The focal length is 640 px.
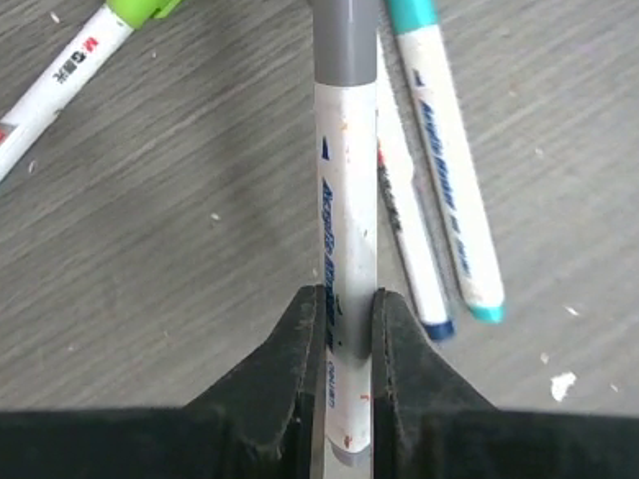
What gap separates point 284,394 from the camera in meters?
0.086

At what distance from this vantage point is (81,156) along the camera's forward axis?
18.9 centimetres

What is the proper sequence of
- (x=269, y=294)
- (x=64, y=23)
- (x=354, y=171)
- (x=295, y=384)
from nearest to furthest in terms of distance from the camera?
(x=295, y=384) < (x=354, y=171) < (x=64, y=23) < (x=269, y=294)

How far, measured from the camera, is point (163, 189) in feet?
0.635

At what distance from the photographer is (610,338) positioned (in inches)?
8.53

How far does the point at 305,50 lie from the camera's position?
0.187m

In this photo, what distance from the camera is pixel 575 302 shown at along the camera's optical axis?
21.2 centimetres

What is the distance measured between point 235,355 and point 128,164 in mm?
68

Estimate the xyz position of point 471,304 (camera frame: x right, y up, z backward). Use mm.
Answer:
(48, -20, -201)

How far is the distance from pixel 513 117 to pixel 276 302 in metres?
0.094

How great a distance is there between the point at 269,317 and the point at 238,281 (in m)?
0.015

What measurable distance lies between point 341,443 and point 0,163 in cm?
11.9

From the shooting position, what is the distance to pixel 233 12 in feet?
0.600

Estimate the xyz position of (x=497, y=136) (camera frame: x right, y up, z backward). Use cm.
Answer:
(5.5, 3.2, -19.7)

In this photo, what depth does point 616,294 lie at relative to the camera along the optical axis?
0.698 feet

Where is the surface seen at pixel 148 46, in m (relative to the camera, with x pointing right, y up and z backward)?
(-0.048, 0.055, -0.183)

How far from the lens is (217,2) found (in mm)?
182

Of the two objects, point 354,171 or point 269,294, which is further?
point 269,294

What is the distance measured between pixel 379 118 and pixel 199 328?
0.086 meters

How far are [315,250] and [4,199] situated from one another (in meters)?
0.092

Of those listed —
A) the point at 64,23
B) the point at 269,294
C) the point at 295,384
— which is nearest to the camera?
the point at 295,384

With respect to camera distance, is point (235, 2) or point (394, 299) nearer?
point (394, 299)

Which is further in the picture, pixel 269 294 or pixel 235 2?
pixel 269 294
